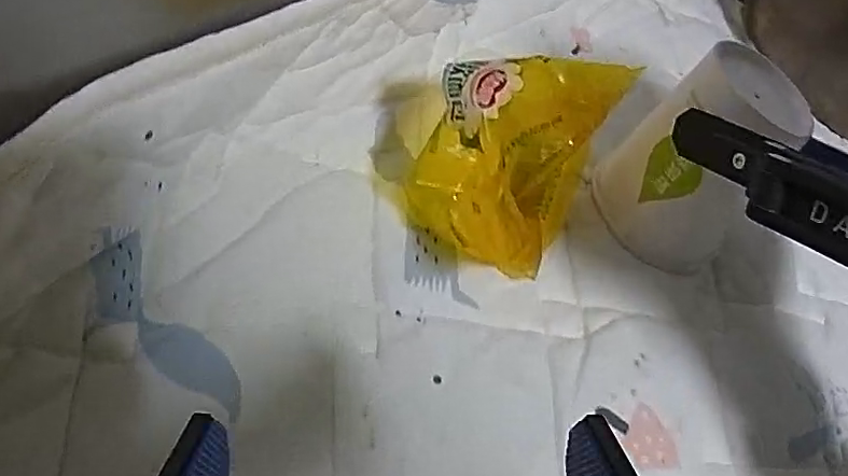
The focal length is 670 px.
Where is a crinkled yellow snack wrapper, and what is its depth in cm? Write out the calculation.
Location: (497, 171)
Opposite edges: (453, 246), (549, 59)
Apparent size = sqrt((549 - 453)^2 + (246 - 59)^2) = 210 px
Real size: about 7.7 cm
Distance = focal length * real size / apparent size = 670 * 7.7 / 210 = 24.6 cm
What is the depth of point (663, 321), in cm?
26.1
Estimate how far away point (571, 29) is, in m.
0.352
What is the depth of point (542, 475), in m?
0.211
